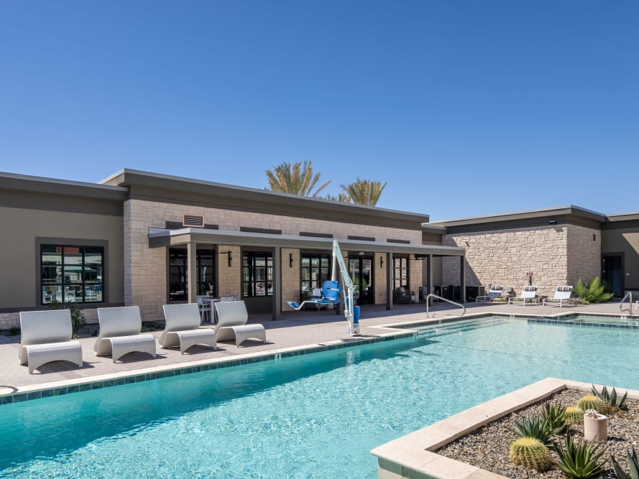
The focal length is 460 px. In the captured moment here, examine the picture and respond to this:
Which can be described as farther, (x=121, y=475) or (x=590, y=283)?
(x=590, y=283)

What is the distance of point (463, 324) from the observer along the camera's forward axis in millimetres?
14407

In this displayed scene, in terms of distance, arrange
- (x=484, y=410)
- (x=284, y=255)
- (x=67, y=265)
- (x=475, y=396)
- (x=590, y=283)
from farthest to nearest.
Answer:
(x=590, y=283) > (x=284, y=255) > (x=67, y=265) > (x=475, y=396) > (x=484, y=410)

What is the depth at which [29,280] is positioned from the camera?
12276 millimetres

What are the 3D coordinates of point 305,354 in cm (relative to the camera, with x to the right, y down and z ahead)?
(-30, 233, 922)

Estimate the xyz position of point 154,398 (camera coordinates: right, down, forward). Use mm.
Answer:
(-2355, 2273, 6443)

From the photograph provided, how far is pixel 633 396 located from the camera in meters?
4.66

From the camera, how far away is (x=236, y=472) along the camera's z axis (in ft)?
13.8

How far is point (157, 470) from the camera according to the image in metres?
4.24

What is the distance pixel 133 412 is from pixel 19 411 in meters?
1.39

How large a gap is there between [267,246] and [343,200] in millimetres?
17197

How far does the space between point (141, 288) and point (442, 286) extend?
1419 centimetres

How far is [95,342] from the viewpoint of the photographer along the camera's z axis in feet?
31.9

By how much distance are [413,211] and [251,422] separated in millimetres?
18655

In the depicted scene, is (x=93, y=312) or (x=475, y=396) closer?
(x=475, y=396)

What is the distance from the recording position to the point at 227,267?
16.1 metres

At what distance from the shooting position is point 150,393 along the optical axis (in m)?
6.64

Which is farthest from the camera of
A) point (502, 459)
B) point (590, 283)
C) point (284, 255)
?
point (590, 283)

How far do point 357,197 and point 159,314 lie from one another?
57.2 feet

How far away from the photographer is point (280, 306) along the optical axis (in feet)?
48.2

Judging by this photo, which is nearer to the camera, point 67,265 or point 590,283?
point 67,265

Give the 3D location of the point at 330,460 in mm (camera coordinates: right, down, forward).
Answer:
(103, 2188, 4486)

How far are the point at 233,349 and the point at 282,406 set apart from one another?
3.30 meters
